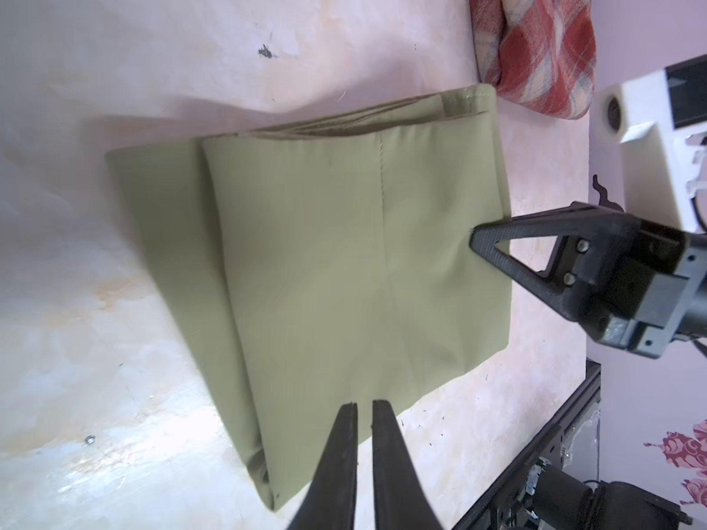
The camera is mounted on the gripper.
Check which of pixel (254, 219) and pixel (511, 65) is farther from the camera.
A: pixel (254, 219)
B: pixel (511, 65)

B

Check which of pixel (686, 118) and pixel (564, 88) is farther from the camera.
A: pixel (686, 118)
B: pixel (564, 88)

B

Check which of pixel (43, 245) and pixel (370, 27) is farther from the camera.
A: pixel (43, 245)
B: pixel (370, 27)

B

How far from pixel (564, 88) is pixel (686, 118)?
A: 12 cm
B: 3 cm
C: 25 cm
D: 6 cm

C

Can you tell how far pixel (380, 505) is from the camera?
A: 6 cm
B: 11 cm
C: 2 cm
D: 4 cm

A

